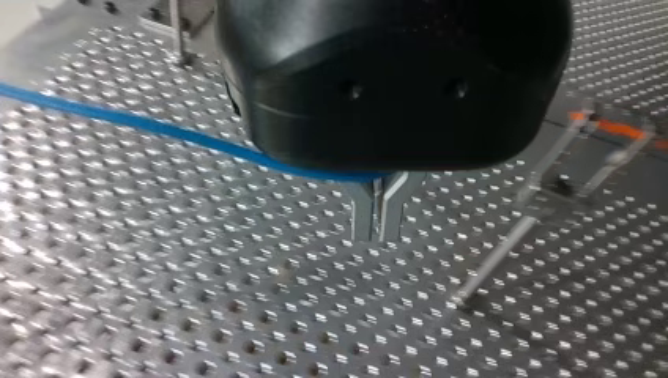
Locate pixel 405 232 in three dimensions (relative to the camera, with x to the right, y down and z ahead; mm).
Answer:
(48, 21, 349)

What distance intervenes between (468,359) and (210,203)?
0.649 ft

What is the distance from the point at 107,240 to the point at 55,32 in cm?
23.1

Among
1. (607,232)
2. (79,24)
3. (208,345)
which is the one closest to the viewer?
(208,345)

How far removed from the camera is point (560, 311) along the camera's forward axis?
33.1 cm

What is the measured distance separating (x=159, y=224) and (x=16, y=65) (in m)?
0.205

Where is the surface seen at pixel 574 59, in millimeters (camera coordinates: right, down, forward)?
(265, -163, 542)

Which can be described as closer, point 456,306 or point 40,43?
point 456,306

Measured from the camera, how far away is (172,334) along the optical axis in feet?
0.900

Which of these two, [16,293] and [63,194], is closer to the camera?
[16,293]

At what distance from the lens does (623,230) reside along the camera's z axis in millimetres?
389

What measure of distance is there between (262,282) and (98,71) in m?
0.241

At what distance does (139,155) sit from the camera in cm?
35.1

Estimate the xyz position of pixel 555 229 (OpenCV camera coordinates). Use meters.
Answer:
(0.169, 0.020, 0.377)

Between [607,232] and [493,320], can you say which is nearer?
[493,320]

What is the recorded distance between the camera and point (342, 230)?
34.1cm

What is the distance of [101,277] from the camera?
29.0 centimetres

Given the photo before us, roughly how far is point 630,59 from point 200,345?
56.5 centimetres

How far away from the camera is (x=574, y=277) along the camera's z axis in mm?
350

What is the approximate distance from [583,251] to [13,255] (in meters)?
0.392

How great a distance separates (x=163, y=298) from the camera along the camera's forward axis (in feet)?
0.941

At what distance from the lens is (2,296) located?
0.274 metres

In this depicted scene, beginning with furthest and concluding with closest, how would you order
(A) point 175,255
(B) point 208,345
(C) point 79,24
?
(C) point 79,24, (A) point 175,255, (B) point 208,345
